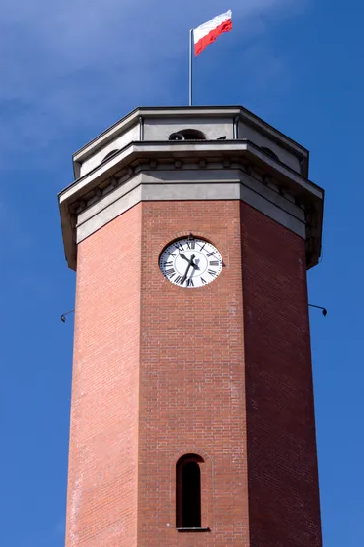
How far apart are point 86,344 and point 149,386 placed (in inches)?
109

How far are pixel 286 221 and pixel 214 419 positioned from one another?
6298 mm

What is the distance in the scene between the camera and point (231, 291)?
1448 inches

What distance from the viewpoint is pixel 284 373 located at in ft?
121

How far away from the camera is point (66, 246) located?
134 feet

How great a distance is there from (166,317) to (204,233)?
235 cm

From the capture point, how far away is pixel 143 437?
34.8 metres

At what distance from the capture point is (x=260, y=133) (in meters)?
40.1

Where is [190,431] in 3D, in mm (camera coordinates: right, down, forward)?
(186, 3352, 34936)

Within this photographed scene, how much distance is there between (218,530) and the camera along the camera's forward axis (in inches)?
1325

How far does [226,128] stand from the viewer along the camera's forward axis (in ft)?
130

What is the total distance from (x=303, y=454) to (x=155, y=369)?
375 cm

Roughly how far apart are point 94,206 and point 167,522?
359 inches

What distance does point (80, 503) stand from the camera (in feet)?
116

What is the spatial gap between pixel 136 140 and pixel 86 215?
92.4 inches

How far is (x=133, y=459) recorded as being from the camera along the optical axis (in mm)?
34657

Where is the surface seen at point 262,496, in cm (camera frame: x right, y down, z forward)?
(169, 467, 3440)

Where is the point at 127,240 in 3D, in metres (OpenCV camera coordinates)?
(-1.26, -0.77, 38.03)
